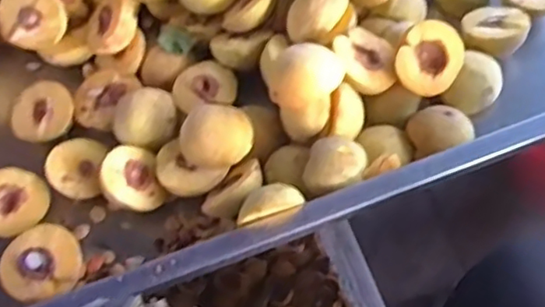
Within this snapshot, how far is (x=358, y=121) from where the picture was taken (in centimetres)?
57.8

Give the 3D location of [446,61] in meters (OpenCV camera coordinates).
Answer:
(0.167, -0.088, 0.574)

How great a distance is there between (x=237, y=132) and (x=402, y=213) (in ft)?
1.79

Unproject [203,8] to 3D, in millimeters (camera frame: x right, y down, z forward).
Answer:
(-71, -156, 686)

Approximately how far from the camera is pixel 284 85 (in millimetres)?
575

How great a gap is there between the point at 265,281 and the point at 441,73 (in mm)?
416

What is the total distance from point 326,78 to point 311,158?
75 millimetres

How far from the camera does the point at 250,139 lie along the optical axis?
58.4 cm

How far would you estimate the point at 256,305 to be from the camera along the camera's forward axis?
83.8 cm

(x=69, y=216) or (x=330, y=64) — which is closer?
(x=330, y=64)

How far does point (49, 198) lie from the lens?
62.7cm

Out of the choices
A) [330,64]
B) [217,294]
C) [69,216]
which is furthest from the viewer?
[217,294]

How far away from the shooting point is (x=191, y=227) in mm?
590

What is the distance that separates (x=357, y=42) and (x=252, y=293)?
0.41m

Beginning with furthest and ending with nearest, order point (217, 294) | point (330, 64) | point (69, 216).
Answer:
point (217, 294)
point (69, 216)
point (330, 64)

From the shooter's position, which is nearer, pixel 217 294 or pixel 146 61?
pixel 146 61

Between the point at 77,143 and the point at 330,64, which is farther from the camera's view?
the point at 77,143

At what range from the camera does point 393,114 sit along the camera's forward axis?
0.60 m

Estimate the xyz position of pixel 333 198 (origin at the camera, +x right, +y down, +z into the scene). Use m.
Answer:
(0.054, 0.039, 0.532)

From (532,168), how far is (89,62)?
58.5 cm

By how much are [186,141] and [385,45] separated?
21.6 centimetres

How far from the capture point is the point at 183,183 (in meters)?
0.59

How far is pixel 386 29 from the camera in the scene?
2.078 ft
